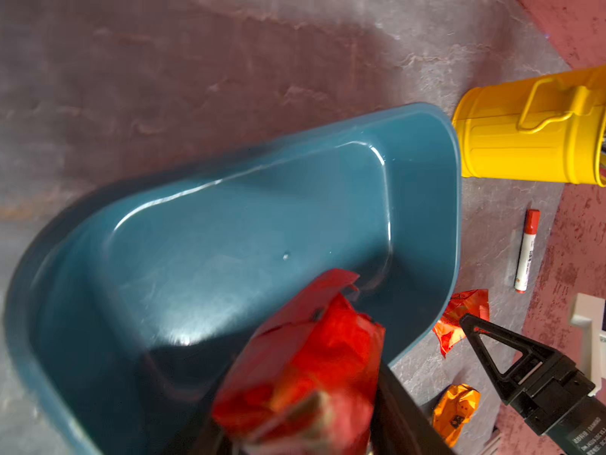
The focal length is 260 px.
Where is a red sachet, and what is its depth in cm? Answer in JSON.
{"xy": [294, 402], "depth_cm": 6.1}
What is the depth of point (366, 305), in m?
0.24
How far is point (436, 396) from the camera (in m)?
0.40
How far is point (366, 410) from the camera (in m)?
0.07
